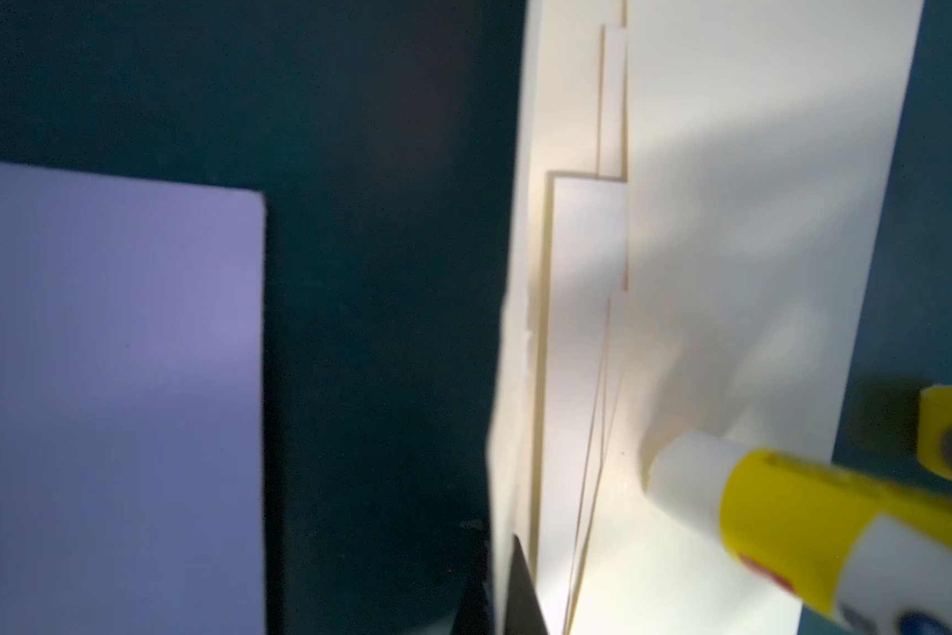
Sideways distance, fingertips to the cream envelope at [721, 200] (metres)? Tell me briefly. Around 0.059 meters right.
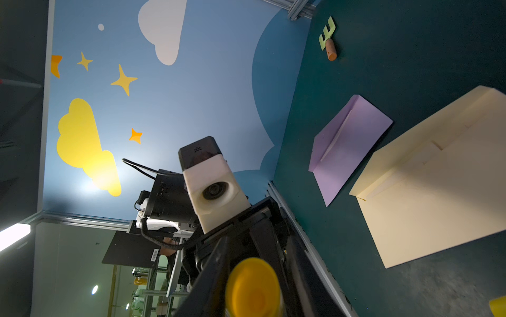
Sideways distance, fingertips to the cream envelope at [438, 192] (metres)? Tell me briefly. Around 0.223 meters right.
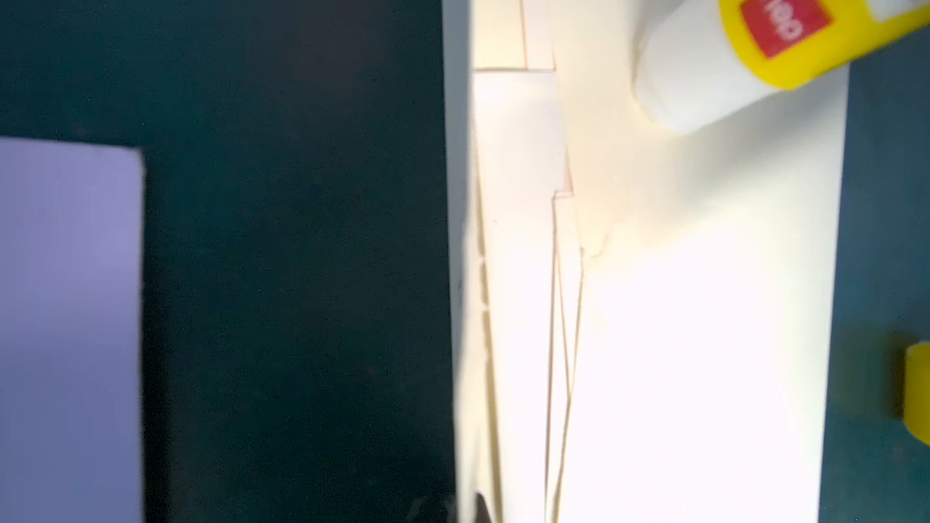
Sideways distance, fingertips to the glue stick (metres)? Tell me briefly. Around 0.052 meters right.
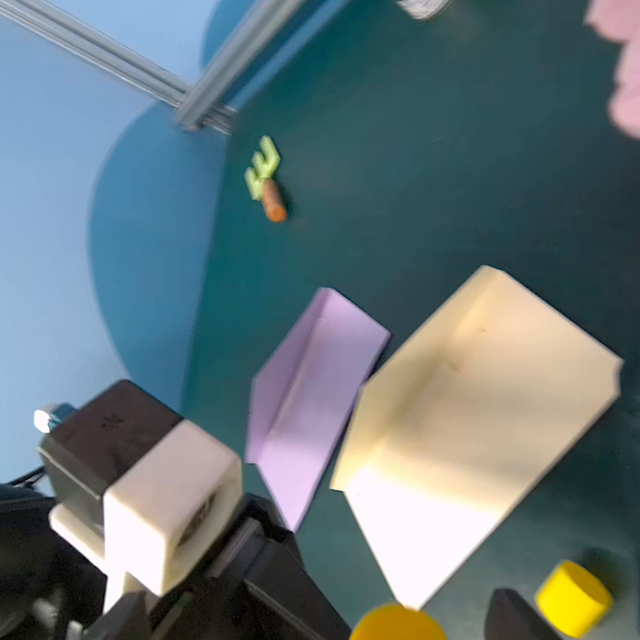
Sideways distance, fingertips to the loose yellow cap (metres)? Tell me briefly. Around 0.132 meters right.
